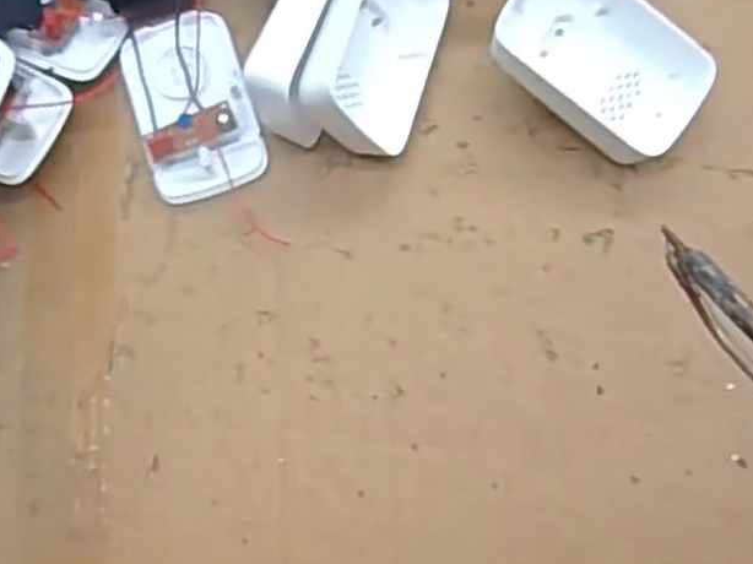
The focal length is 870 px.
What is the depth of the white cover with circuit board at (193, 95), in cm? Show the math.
Endpoints: (168, 19), (223, 195)
True size ≈ 9.1 cm
Size in the image = √((223 − 168)² + (195 − 19)²) = 184 px
Depth = focal length × true size / size in the image = 870 × 9.1 / 184 = 43.0 cm
